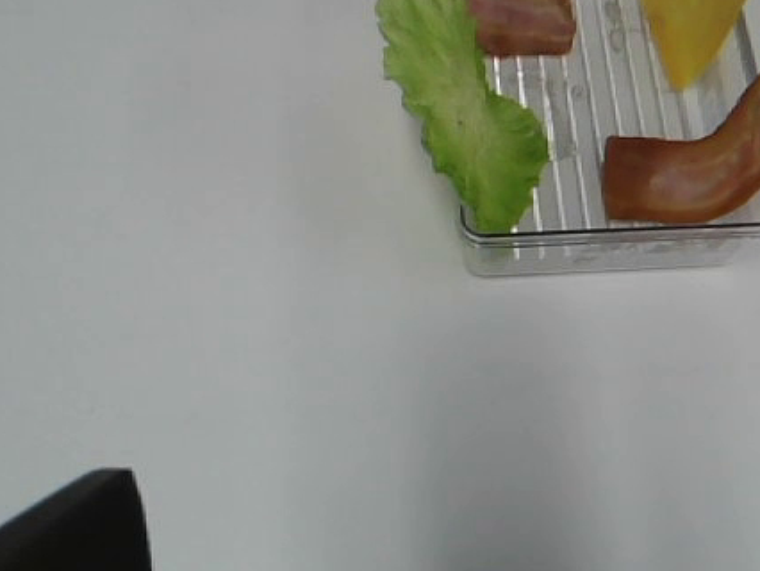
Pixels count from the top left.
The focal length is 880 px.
From the viewpoint of someone facing the lens, which side is the bacon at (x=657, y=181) on when compared to the lettuce leaf, right or left? -> left
After mirroring the image left-to-right, is the bacon on the right or left side? -> left
